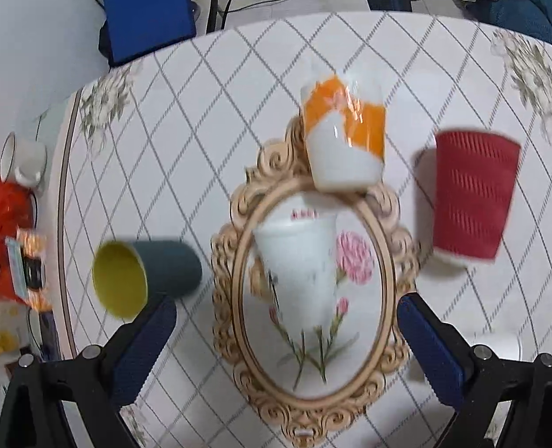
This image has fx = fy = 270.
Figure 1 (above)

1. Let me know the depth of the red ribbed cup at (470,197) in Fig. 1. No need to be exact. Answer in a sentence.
The red ribbed cup at (470,197) in Fig. 1 sits 17 cm from the camera.
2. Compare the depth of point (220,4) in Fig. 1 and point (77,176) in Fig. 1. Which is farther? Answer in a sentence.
Of the pair point (220,4) in Fig. 1 and point (77,176) in Fig. 1, the one farther out is point (220,4) in Fig. 1.
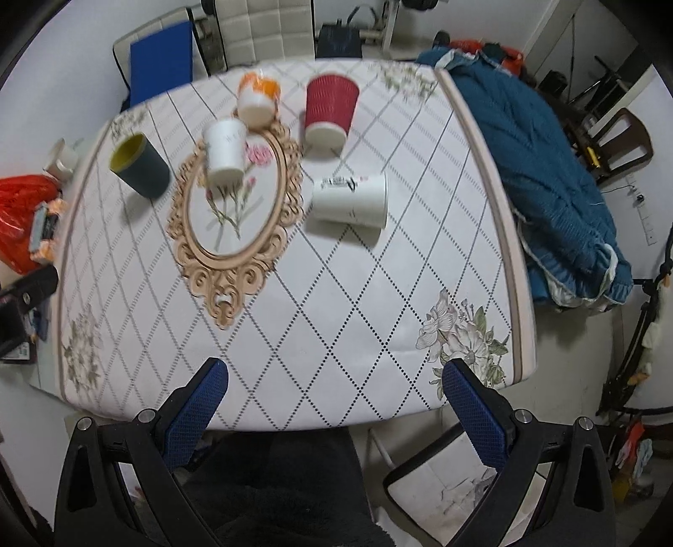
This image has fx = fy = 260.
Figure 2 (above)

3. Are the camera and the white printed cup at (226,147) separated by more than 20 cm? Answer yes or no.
yes
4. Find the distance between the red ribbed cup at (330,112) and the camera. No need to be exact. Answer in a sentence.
Measured from the camera, the red ribbed cup at (330,112) is 31 cm away.
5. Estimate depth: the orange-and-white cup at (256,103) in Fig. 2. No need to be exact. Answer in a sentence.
The range from the camera to the orange-and-white cup at (256,103) in Fig. 2 is 32 cm.
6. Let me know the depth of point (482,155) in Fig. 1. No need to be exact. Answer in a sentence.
Looking through the camera, point (482,155) in Fig. 1 is about 16 cm away.
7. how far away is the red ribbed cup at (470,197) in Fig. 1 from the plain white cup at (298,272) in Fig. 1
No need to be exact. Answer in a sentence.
The vector from the plain white cup at (298,272) in Fig. 1 to the red ribbed cup at (470,197) in Fig. 1 has a length of 15 cm.
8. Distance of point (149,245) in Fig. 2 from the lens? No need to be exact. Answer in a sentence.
Point (149,245) in Fig. 2 has a depth from the camera of 33 cm.
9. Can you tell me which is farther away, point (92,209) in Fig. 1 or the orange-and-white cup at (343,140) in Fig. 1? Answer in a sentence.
Comparing the orange-and-white cup at (343,140) in Fig. 1 and point (92,209) in Fig. 1, the more distant object is point (92,209) in Fig. 1.
